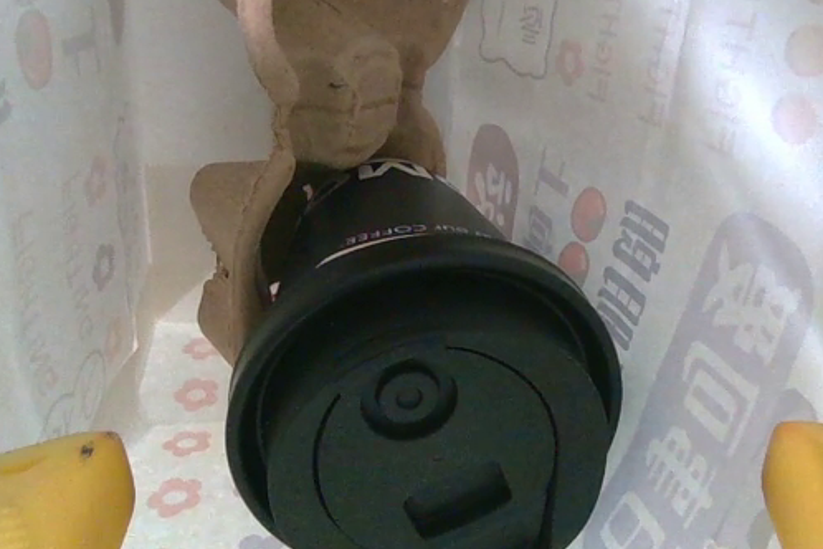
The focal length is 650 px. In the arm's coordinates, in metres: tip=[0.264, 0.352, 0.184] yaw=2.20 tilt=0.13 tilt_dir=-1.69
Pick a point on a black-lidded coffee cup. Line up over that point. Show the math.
Black-lidded coffee cup: at (427, 392)
Spot straight below the gripper: (460, 358)
Offset right in the picture ~ -0.007 m
Offset up in the picture ~ -0.007 m
Picture right, in the arm's axes = (cos(yaw), sin(yaw)) = (cos(2.20), sin(2.20)) = (-0.589, 0.808)
Picture up, in the arm's axes = (-sin(yaw), cos(yaw)) = (-0.808, -0.589)
Move = offset right * picture right + offset up * picture up = -0.007 * (-0.589, 0.808) + (-0.007) * (-0.808, -0.589) = (0.010, -0.002) m
New position = tip + move = (0.264, 0.352) + (0.010, -0.002) = (0.274, 0.350) m
Distance to move = sqrt(0.010**2 + (-0.002)**2) = 0.010 m
Lined up already (within 0.02 m)? 0.010 < 0.02, so yes
